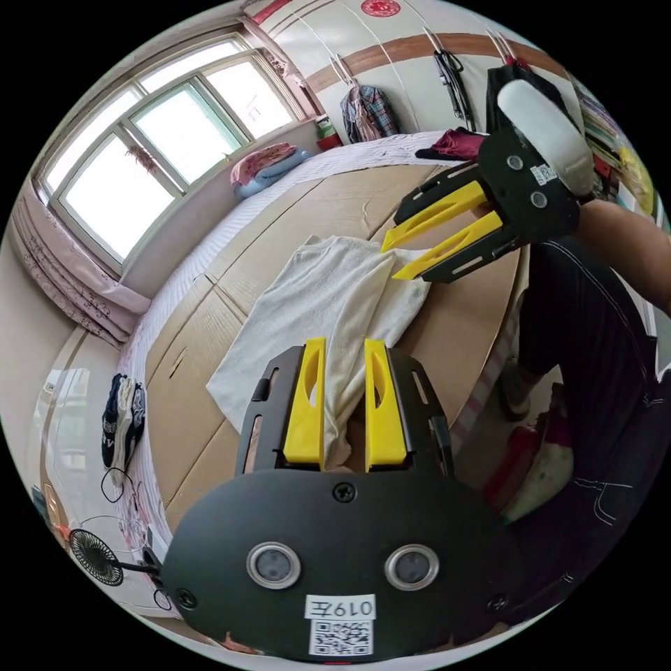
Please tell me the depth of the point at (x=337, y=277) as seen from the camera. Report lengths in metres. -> Estimated at 0.446 metres.
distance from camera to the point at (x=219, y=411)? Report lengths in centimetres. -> Depth: 45.1 centimetres.
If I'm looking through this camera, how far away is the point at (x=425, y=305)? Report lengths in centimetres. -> Close to 36.2 centimetres.
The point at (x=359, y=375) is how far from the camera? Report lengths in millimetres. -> Looks like 325 millimetres.
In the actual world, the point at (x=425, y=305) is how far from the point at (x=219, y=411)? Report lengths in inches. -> 22.1 inches
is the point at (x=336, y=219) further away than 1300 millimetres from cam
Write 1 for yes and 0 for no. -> 0
